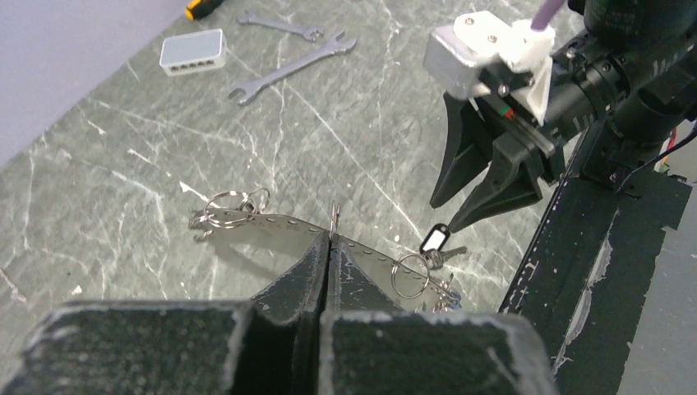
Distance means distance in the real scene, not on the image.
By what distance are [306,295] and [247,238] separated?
0.379 meters

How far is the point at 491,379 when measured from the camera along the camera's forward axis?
30 millimetres

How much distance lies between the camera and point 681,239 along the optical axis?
1.274 ft

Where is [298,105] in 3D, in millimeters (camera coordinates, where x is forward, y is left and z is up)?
(535, 74, 141)

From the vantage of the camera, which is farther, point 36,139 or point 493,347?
point 36,139

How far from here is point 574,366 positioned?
0.343m

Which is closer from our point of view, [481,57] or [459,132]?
[481,57]

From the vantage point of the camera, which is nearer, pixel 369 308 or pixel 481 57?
pixel 369 308

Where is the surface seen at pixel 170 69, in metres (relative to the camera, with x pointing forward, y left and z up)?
(0.584, 0.294, 0.216)

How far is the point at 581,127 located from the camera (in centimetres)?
24.0

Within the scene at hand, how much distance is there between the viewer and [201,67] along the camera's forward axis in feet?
1.932

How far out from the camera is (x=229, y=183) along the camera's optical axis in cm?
48.3

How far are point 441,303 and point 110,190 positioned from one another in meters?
0.469

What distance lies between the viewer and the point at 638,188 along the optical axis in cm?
41.6

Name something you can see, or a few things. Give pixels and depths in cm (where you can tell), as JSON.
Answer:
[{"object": "black tag", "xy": [433, 240], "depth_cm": 41.7}, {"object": "keyring", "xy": [231, 211]}]

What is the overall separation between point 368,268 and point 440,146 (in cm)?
19.3

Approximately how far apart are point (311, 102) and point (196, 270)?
11.29 inches

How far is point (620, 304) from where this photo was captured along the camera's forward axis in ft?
1.195
